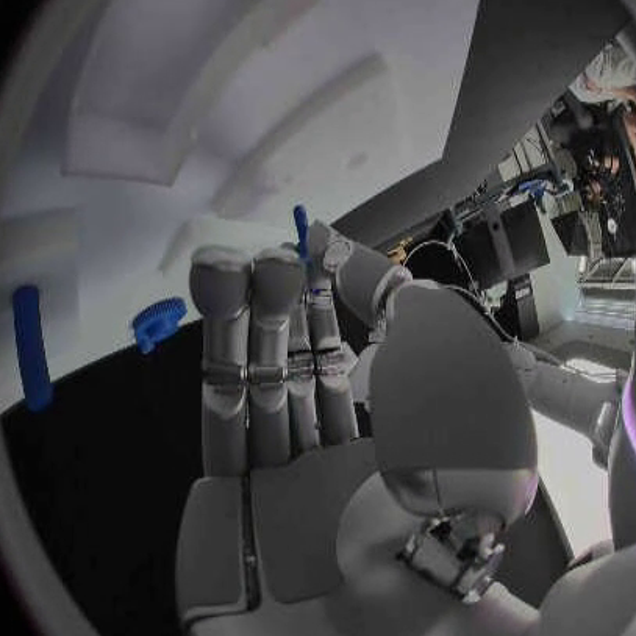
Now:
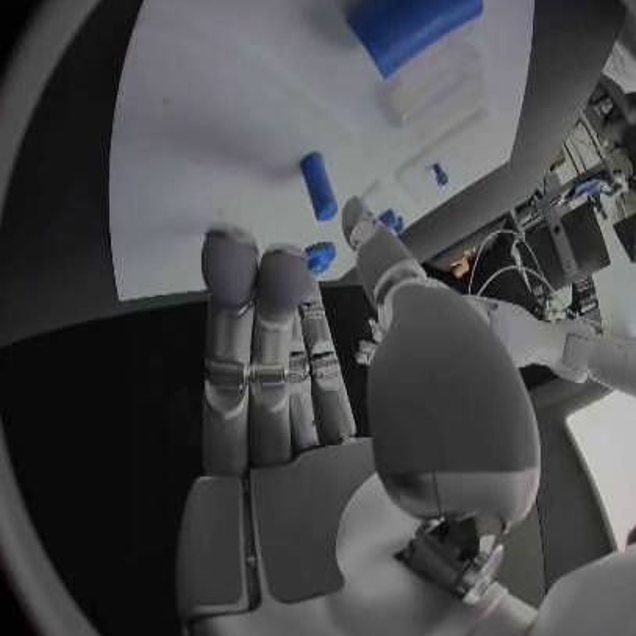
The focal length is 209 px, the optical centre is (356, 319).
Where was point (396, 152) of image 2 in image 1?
[183, 183]
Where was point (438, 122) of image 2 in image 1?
[251, 100]
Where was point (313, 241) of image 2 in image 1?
[146, 306]
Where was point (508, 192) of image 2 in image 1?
[442, 193]
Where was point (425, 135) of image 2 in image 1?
[233, 133]
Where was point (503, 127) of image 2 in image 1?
[431, 103]
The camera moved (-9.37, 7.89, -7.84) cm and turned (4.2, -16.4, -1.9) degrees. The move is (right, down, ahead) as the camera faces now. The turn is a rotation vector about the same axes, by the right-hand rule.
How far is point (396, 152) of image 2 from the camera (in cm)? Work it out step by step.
Same point in image 1: (183, 183)
Lens distortion: too large to triangulate
Depth ~ 17.3 cm
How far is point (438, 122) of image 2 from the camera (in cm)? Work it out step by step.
Same point in image 1: (251, 100)
Lens distortion: too large to triangulate
Depth ~ 14.9 cm
